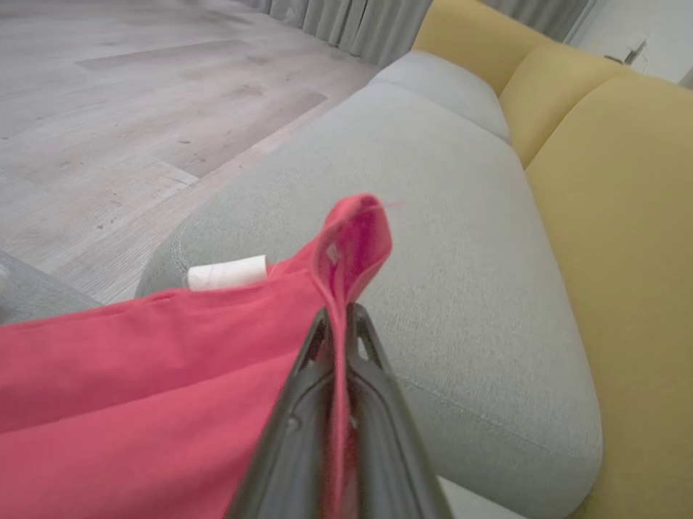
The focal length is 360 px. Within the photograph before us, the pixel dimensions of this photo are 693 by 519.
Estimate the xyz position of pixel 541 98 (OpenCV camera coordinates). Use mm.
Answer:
(720, -594, 1365)

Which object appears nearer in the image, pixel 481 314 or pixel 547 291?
pixel 481 314

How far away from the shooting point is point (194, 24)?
214.2 cm

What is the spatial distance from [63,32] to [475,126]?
5.471 feet

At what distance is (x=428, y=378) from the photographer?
34.4 centimetres

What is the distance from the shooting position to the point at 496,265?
51.1 cm

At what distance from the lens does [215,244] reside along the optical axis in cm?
36.8

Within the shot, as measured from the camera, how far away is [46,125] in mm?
961

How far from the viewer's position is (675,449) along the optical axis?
1.130ft

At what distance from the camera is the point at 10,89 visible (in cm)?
102.0

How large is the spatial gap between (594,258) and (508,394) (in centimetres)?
40.7

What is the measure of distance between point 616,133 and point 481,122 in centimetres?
52.4

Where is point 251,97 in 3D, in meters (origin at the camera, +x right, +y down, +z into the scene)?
(-0.422, -0.722, 1.630)

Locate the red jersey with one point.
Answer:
(91, 404)

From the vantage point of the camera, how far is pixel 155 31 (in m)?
1.82

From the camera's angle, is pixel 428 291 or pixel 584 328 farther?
pixel 584 328

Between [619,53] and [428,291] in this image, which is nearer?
[428,291]

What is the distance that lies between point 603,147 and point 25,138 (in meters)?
1.40
